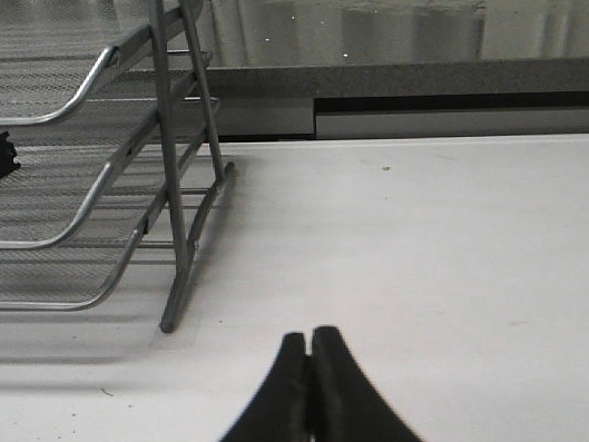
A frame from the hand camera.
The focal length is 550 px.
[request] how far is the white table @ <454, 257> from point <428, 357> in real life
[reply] Approx. 4.9 inches
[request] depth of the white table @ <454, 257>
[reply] Approx. 18.0 inches
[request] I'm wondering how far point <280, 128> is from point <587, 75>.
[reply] Approx. 14.4 inches
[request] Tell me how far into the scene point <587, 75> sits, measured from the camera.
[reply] Approx. 24.9 inches
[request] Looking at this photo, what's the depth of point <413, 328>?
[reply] Approx. 15.1 inches
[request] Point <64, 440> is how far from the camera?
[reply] Approx. 12.5 inches
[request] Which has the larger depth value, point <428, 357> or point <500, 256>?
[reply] Point <500, 256>
